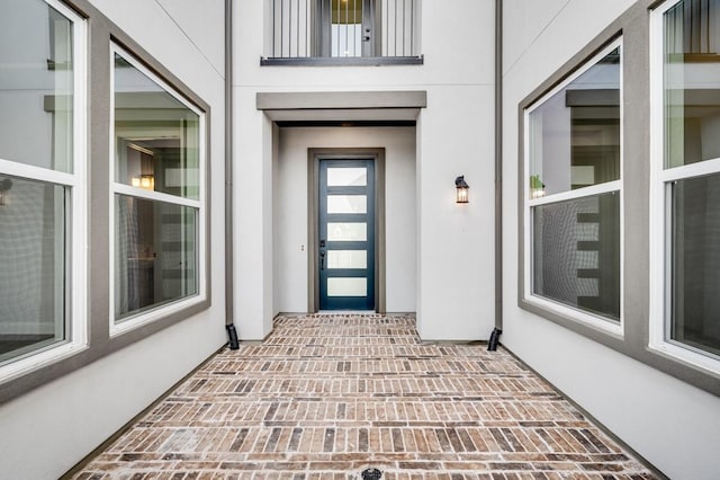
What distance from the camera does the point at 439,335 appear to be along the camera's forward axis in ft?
13.5

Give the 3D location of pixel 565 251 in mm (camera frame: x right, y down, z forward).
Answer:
(1678, 97, 2906)

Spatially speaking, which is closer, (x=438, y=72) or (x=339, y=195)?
(x=438, y=72)

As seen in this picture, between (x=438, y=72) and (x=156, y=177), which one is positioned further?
(x=438, y=72)

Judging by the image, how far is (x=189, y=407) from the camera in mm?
2680

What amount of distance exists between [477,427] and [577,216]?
1.72 metres

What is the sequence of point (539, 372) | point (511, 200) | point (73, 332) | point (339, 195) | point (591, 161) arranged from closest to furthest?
point (73, 332), point (591, 161), point (539, 372), point (511, 200), point (339, 195)

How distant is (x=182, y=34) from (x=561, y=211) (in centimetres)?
359

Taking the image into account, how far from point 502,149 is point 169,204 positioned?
3440 mm

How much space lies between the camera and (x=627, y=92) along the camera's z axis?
215 cm

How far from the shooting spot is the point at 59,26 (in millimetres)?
1943

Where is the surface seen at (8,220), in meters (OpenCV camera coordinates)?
(-1.66, -0.09, 1.68)

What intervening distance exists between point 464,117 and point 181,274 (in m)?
3.41

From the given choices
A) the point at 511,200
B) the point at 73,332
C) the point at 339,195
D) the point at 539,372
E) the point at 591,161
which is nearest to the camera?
the point at 73,332

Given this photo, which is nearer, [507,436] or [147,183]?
[507,436]

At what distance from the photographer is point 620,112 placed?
2258 millimetres

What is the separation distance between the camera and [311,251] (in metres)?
5.52

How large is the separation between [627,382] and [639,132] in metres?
1.48

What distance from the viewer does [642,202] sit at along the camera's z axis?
202cm

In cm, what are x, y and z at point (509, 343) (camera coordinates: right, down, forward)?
(162, 112, 386)

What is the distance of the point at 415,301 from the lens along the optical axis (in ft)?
18.1

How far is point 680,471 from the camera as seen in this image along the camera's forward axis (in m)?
1.79

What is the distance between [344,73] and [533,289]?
10.3 feet
